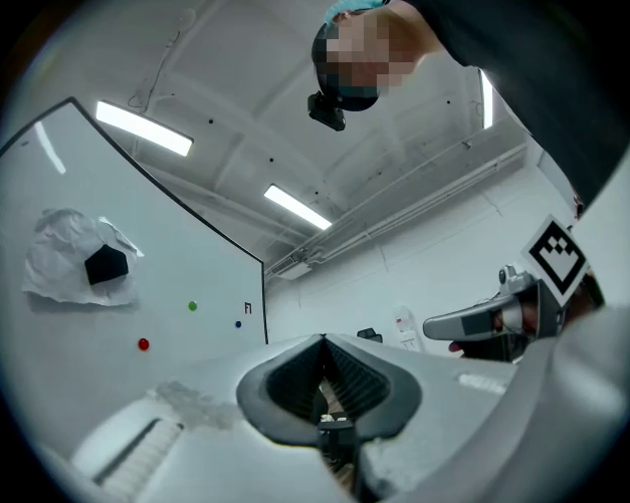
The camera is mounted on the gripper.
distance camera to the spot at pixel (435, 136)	206.5 cm
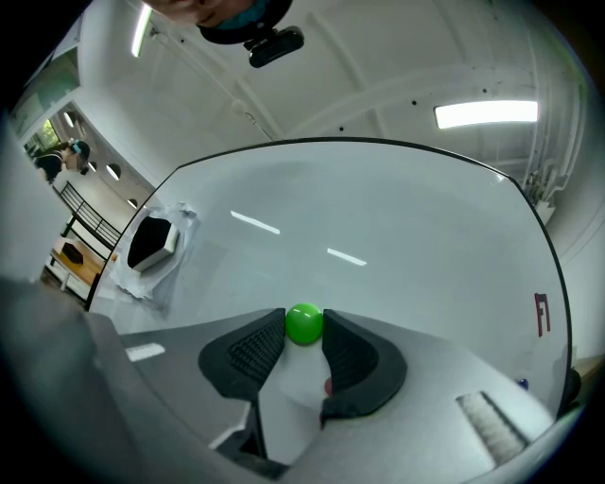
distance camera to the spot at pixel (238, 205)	20.2 cm
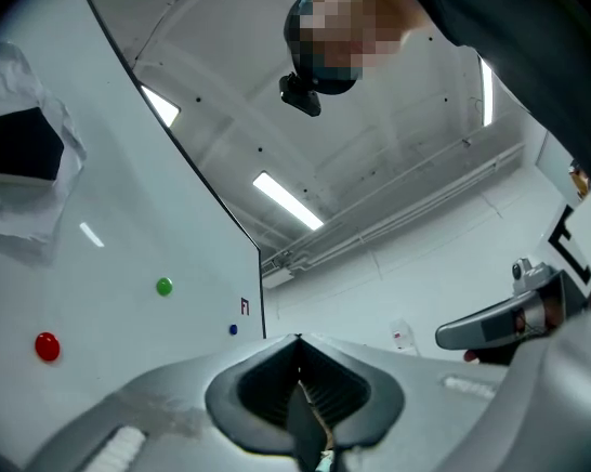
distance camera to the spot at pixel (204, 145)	205.6 cm
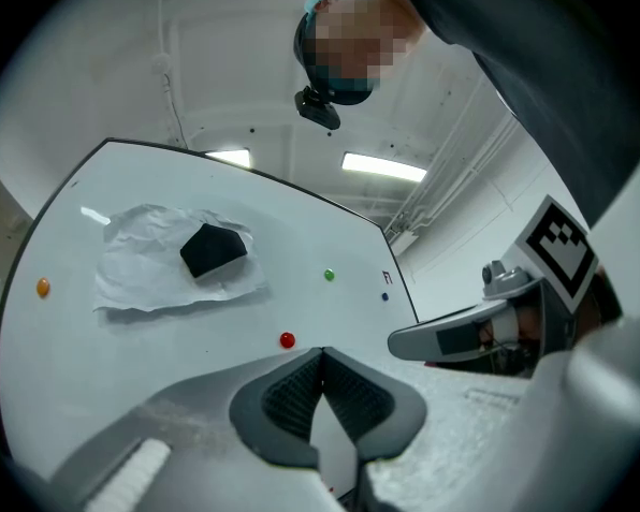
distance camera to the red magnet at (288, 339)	27.0 cm
